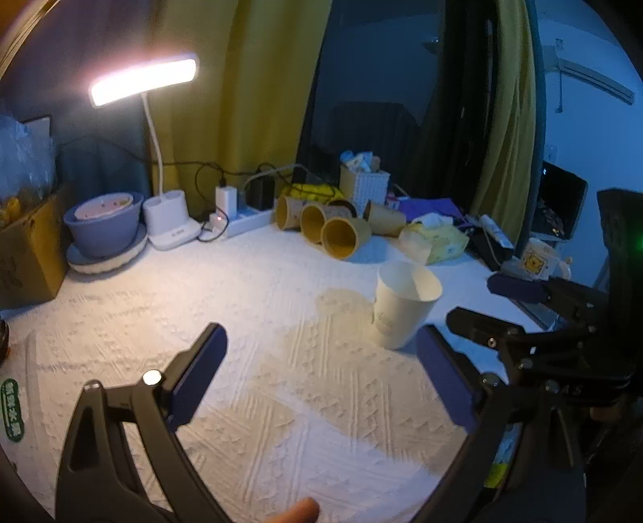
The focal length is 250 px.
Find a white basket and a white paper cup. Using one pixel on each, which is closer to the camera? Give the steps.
White basket: pixel (360, 188), depth ≈ 56.5 cm
White paper cup: pixel (402, 309), depth ≈ 22.3 cm
Compare the depths: 22.3 < 56.5
Answer: white paper cup
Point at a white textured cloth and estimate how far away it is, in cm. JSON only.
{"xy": [306, 409], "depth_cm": 19.1}
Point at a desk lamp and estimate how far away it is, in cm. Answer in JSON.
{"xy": [170, 227], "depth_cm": 41.2}
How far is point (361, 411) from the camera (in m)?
0.193
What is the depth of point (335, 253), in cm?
43.4
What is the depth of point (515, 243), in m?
0.921
